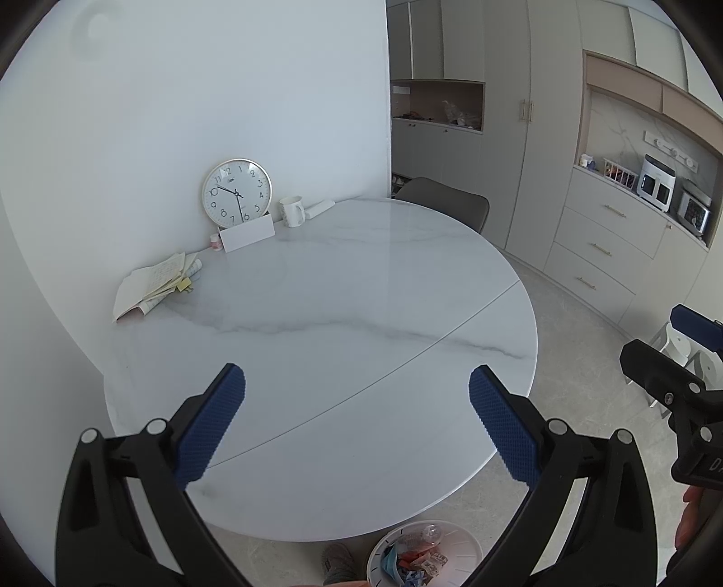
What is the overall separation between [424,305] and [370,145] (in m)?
0.826

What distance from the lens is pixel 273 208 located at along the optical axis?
1007mm

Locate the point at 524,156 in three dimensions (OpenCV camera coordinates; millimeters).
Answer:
(1219, -997, 1573)

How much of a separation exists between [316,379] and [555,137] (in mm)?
2014

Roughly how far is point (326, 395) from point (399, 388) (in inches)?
5.14

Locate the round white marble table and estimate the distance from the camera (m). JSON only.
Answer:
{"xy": [344, 289], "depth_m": 0.699}

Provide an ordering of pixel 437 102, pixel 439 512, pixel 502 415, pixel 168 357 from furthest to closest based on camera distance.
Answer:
1. pixel 437 102
2. pixel 439 512
3. pixel 168 357
4. pixel 502 415

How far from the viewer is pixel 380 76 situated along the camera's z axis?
3.014 ft

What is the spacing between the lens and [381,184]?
1254 mm

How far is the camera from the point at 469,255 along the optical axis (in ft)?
2.613

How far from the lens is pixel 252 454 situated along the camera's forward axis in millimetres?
384

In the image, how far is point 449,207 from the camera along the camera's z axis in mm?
1026

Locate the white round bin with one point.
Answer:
[425, 558]

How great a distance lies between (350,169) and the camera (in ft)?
3.665

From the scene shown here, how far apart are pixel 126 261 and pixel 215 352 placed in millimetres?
602

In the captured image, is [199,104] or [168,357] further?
[199,104]

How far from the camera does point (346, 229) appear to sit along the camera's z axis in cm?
95.1

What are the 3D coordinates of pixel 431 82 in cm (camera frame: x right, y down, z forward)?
(72.7, -205.5, 205.5)

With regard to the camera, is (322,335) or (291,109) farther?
(291,109)
